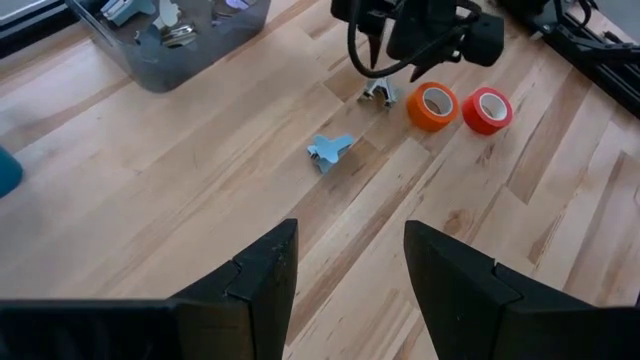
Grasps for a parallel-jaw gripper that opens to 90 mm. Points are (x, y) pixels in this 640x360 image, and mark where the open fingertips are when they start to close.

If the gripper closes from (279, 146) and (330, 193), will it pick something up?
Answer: No

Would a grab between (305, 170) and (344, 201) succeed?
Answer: No

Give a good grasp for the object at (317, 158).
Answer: [[309, 133], [346, 164]]

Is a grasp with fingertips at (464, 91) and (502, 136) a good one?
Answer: Yes

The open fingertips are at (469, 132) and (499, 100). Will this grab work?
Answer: Yes

